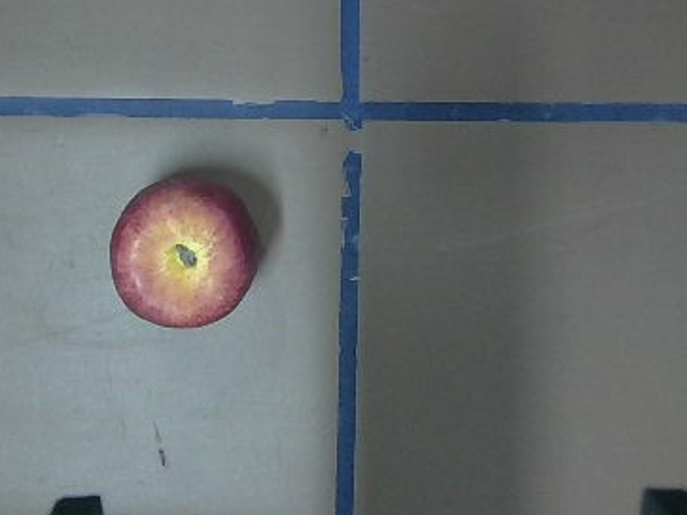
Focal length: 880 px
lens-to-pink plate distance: Pink plate not found
